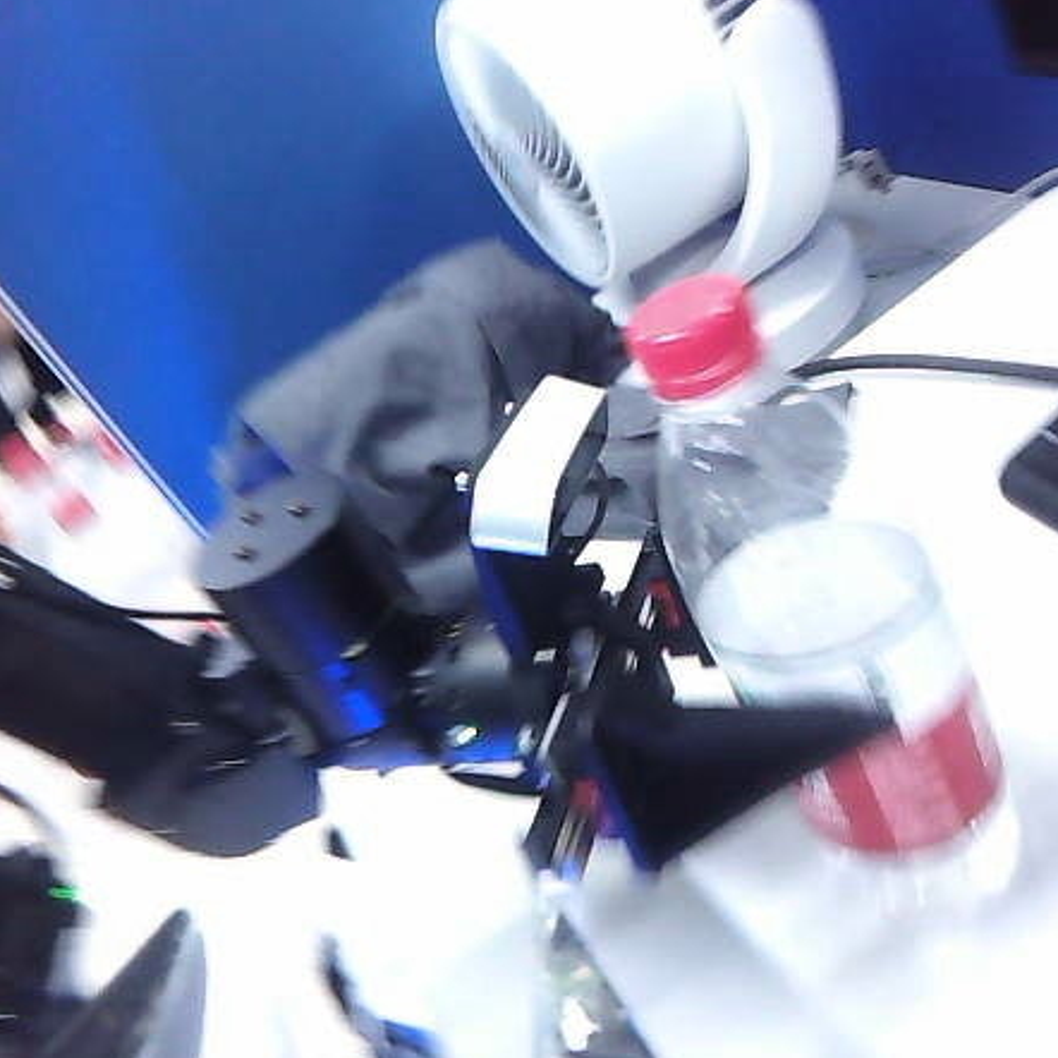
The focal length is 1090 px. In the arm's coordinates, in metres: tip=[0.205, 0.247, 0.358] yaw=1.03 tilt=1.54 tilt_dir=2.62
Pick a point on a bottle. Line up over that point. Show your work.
Bottle: pixel (838, 690)
Spot straight below the gripper: below the image
Error right in the image: about 0.041 m
Error up in the image: about 0.137 m
Image right, in the arm's axes = (cos(yaw), sin(yaw)) = (cos(1.03), sin(1.03)) = (0.515, 0.857)
Image up, in the arm's axes = (-sin(yaw), cos(yaw)) = (-0.857, 0.515)
Move = error right * image right + error up * image up = 0.041 * (0.515, 0.857) + 0.137 * (-0.857, 0.515) = (-0.096, 0.106) m
New position = tip + move = (0.205, 0.247) + (-0.096, 0.106) = (0.109, 0.353) m
Distance to move = sqrt((-0.096)^2 + 0.106^2) = 0.143 m
Lined up before the move (within 0.02 m)? 0.143 >= 0.02, so no
